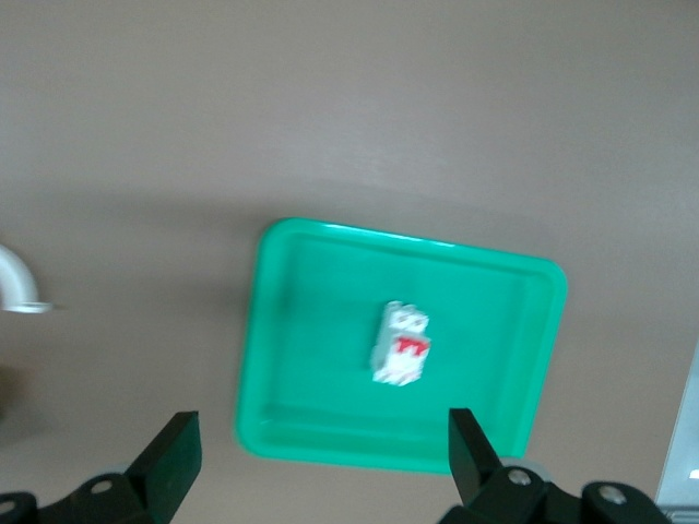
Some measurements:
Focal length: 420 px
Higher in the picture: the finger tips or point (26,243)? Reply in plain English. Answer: Point (26,243) is higher in the picture.
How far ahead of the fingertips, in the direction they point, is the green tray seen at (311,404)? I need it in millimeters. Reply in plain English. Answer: The along-axis distance from the fingertips to the green tray seen at (311,404) works out to 303 mm.
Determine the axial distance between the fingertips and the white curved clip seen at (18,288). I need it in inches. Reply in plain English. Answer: The white curved clip seen at (18,288) lies ahead of the gripper tips, along the gripper axis, by 9.9 in.
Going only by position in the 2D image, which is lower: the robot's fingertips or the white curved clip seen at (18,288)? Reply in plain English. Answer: In the 2D image, the robot's fingertips appear lower than the white curved clip seen at (18,288).
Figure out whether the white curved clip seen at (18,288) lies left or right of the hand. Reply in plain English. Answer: Relative to the gripper, the white curved clip seen at (18,288) is on the left.
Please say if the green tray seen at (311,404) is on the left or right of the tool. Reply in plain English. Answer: Relative to the gripper, the green tray seen at (311,404) is on the left.
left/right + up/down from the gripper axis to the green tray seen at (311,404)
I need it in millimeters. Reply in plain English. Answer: The alignment correction needed for the green tray seen at (311,404) in the end effector's frame is 32 mm left and 136 mm down.
